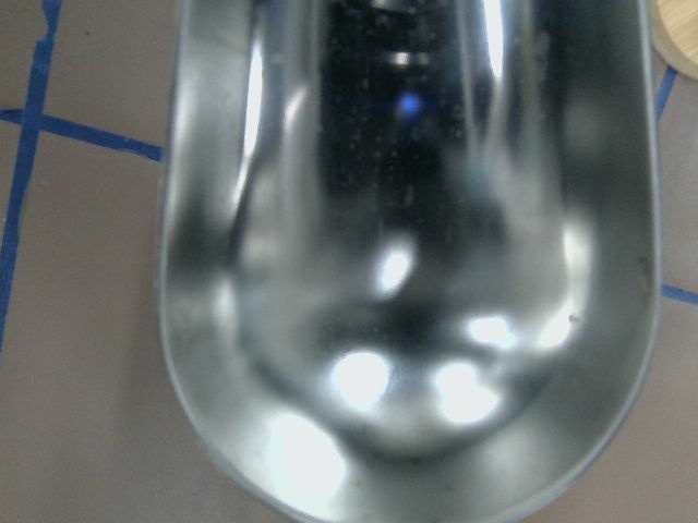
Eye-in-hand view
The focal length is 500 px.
Which sits in front relative to the camera, the spot at 169,412 or the spot at 675,341? Format: JSON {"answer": "spot at 169,412"}
Quick one: depth of the spot at 201,458, in centimetres? Format: JSON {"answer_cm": 37.6}
camera to the spot at 110,392 distance pls
I need it in centimetres. Format: JSON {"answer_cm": 35.1}
Camera distance of the spot at 107,70, in centimetres? Format: JSON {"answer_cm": 30.1}
How far is the spot at 156,353 from me, looking through this camera, in centimetres? Format: JSON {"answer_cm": 35.0}
What is the depth value of the spot at 104,323, in centimetres? Format: JSON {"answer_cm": 33.8}
